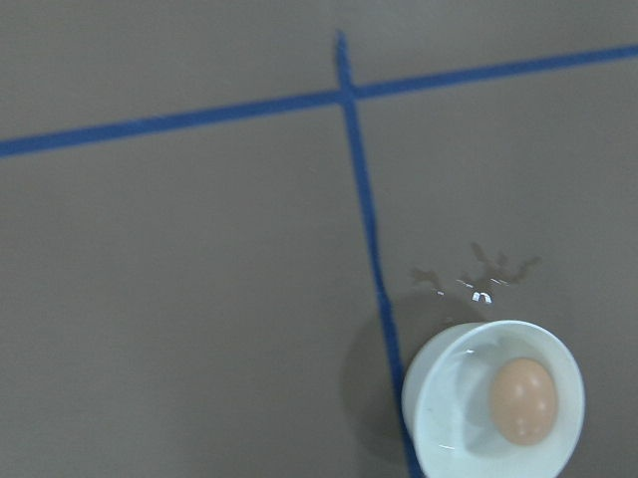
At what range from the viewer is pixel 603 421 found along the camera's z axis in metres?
0.369

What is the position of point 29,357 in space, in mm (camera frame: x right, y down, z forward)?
(-169, 67, 269)

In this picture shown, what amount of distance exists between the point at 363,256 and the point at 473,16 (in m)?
0.187

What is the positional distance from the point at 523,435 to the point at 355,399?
0.376 ft

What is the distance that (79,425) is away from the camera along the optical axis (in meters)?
0.276

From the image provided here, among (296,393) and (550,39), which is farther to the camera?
(550,39)

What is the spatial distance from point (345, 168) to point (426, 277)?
9.6cm

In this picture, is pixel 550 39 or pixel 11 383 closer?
pixel 11 383

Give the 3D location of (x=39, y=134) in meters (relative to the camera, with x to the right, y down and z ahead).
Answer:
(-0.161, -0.062, 0.266)

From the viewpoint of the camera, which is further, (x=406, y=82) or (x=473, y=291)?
(x=473, y=291)

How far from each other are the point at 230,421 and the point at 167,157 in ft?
0.563

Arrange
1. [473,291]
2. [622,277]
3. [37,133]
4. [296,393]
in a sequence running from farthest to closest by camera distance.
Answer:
[622,277] → [473,291] → [296,393] → [37,133]

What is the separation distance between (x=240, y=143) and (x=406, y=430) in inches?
8.98

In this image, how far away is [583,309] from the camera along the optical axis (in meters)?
0.361

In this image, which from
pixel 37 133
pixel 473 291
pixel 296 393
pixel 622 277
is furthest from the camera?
pixel 622 277

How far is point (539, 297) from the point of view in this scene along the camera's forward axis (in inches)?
13.84

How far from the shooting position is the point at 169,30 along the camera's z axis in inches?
11.04

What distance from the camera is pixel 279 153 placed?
29.9cm

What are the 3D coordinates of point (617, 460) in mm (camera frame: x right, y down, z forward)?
(242, 178, 373)

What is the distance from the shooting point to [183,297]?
0.946 feet

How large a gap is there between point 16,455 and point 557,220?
0.394 m

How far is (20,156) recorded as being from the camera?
26.4cm

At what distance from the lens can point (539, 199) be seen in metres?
0.349
